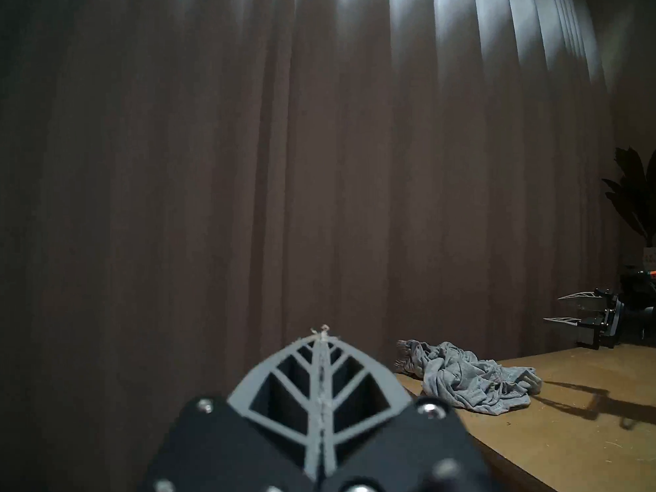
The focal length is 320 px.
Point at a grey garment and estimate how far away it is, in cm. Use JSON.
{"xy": [481, 386], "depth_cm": 46.4}
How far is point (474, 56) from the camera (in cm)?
131.5
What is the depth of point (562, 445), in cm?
33.1
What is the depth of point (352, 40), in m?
1.167
